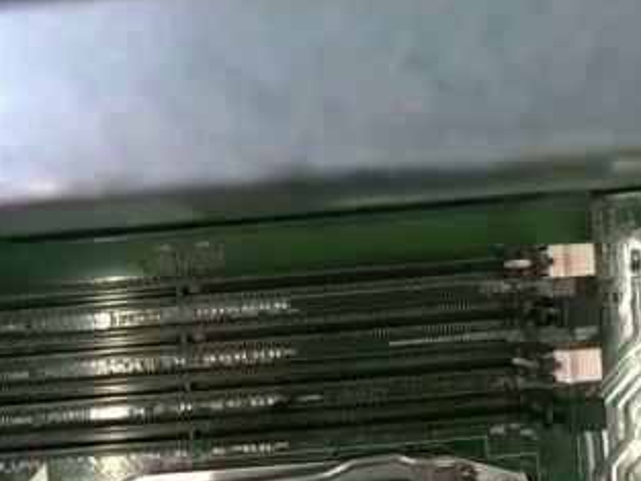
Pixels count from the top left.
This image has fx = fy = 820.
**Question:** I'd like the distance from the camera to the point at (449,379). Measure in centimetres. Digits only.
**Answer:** 17.3

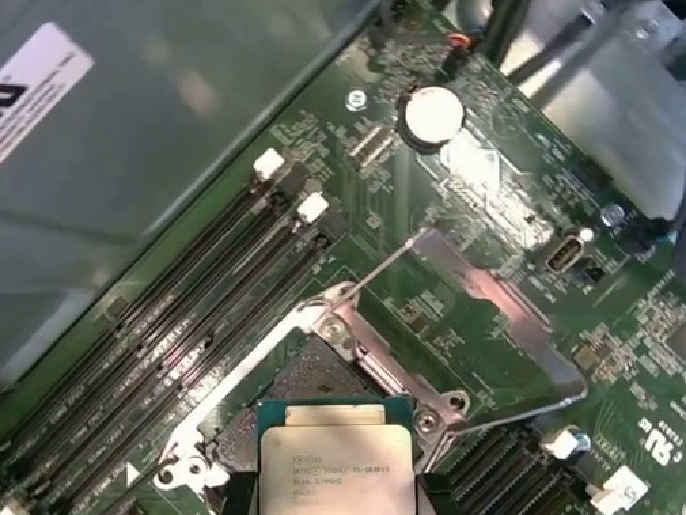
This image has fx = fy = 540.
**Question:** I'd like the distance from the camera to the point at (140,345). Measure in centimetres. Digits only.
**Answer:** 18.7

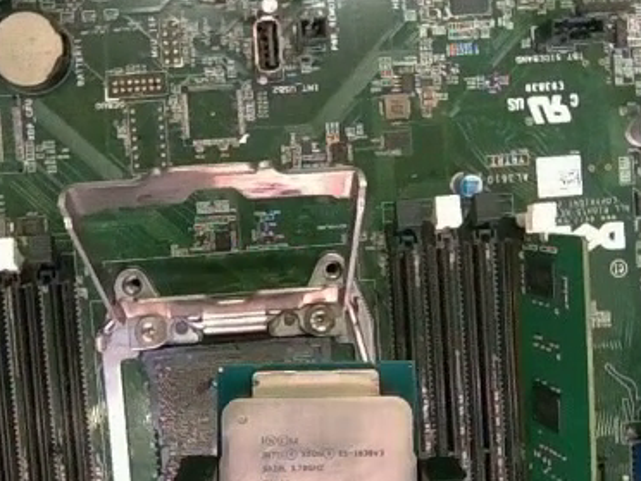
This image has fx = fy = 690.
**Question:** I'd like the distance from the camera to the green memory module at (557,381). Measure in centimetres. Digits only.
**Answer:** 17.8

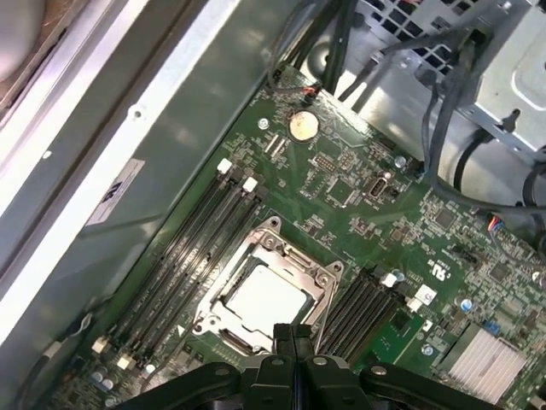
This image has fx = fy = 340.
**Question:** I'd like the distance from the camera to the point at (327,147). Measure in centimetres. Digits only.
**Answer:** 23.9

